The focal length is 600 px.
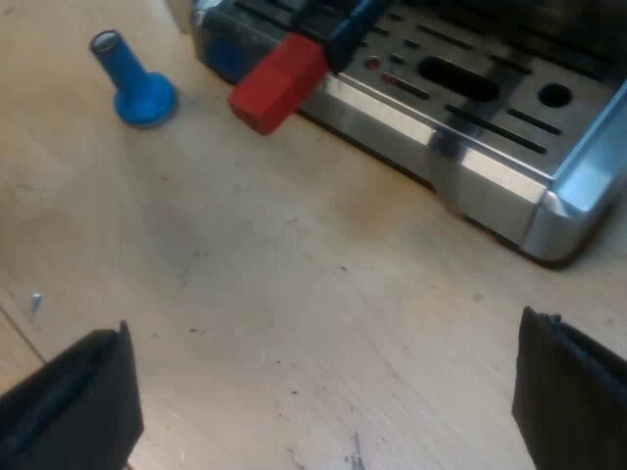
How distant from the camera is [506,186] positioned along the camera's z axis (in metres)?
0.337

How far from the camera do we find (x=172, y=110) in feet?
1.584

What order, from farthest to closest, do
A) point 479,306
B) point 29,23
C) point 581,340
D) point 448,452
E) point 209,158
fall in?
point 29,23 → point 209,158 → point 479,306 → point 448,452 → point 581,340

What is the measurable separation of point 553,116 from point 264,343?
0.218m

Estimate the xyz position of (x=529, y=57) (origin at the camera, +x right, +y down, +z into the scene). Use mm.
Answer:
(126, -115, 368)

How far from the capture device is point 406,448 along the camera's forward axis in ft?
1.071

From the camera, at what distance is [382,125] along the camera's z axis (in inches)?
15.18

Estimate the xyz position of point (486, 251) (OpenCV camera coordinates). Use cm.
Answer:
(10.2, 0.4, 37.4)

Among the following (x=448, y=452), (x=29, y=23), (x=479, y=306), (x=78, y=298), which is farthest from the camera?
(x=29, y=23)

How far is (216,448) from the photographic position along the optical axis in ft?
1.140

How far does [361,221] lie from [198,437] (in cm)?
17.0

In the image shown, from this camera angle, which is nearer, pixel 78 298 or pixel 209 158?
pixel 78 298

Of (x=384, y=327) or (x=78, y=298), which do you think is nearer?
(x=384, y=327)

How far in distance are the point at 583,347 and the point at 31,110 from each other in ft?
1.775

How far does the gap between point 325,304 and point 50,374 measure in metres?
0.294

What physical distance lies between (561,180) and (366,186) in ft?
0.442

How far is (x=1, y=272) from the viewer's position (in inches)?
17.47

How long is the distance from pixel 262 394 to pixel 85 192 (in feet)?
0.735

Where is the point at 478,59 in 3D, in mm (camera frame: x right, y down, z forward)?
(97, -116, 375)

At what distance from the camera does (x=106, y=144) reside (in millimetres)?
487

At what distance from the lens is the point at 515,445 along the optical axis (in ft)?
1.038

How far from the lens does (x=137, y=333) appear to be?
15.57 inches

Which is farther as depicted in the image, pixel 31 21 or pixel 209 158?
pixel 31 21
